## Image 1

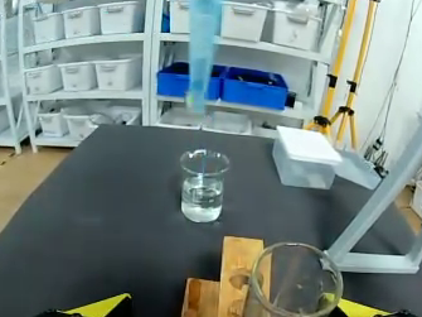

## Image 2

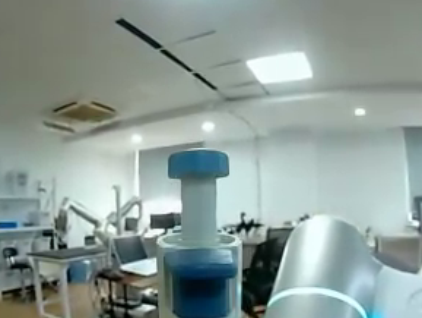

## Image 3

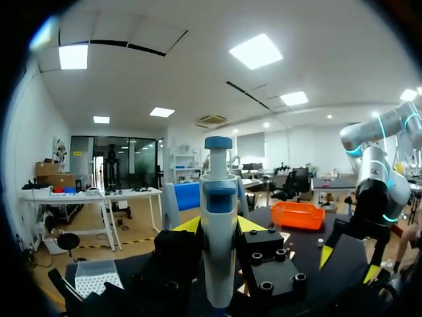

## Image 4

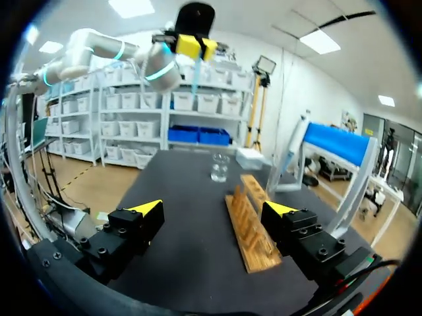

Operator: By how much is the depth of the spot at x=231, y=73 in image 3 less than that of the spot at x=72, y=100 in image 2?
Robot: 1648mm
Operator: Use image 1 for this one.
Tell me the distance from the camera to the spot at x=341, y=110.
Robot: 1753mm
